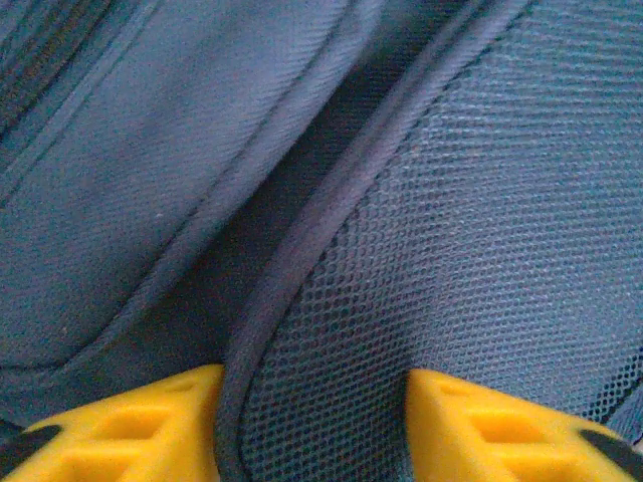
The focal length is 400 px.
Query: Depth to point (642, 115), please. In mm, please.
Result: It's about 97 mm away.
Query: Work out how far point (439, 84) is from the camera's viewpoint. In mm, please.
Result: I'd say 79 mm.
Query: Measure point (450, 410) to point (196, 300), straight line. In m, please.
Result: They're about 0.060 m apart.
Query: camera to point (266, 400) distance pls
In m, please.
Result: It's about 0.078 m away.
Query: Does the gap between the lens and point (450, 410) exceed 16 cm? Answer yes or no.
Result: no
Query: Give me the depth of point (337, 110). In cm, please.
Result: Depth: 9.5 cm.
